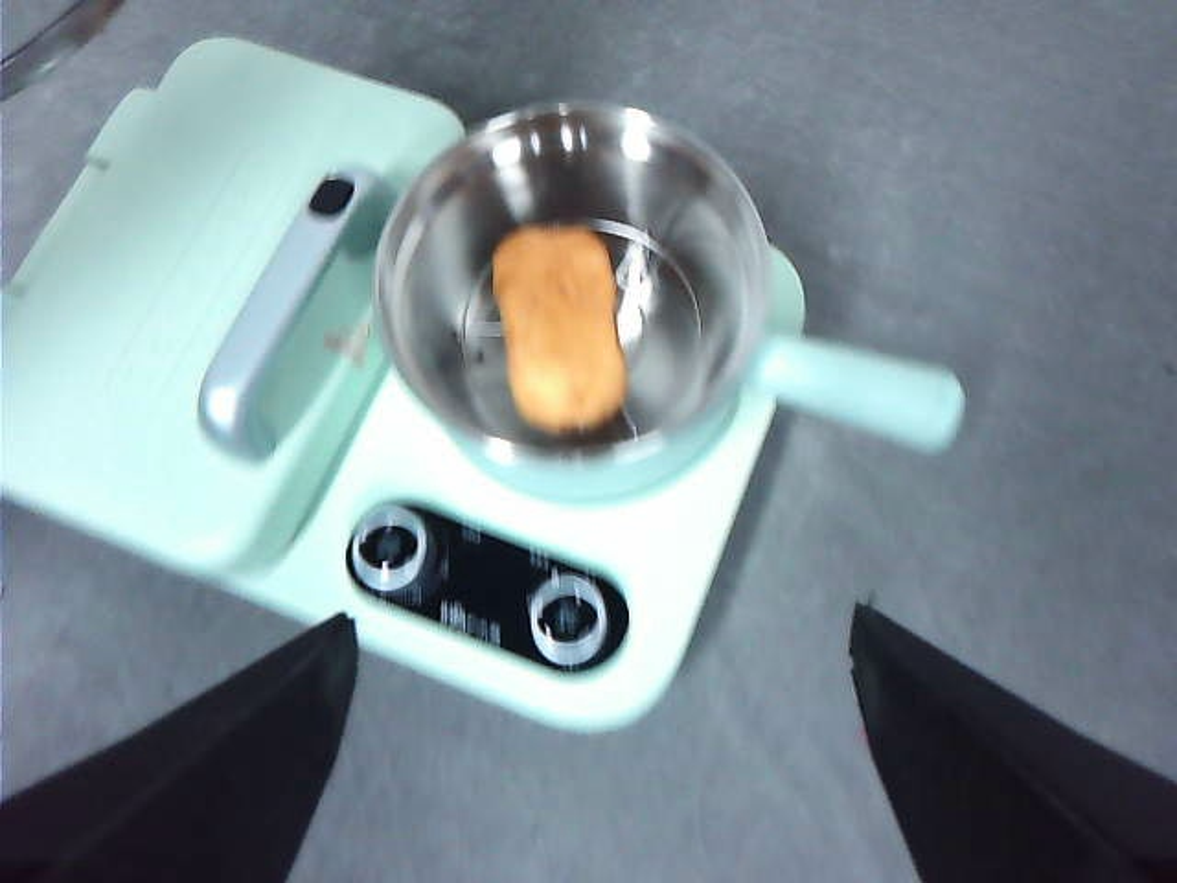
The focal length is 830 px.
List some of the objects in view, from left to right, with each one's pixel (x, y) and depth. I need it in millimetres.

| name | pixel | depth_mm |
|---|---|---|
| mint green electric cooker | [249, 350] | 336 |
| silver pot | [686, 240] | 357 |

